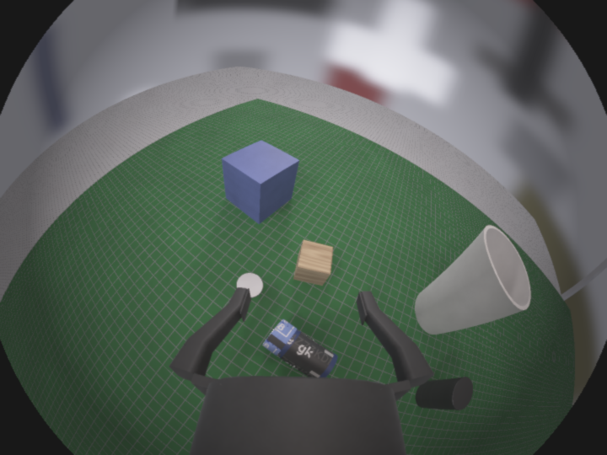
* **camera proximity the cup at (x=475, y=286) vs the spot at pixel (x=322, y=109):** the cup at (x=475, y=286)
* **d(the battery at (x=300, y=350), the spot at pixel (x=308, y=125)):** 40 cm
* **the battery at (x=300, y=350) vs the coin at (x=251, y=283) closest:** the battery
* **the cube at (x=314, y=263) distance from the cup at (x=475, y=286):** 13 cm
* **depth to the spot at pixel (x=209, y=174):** 24 cm
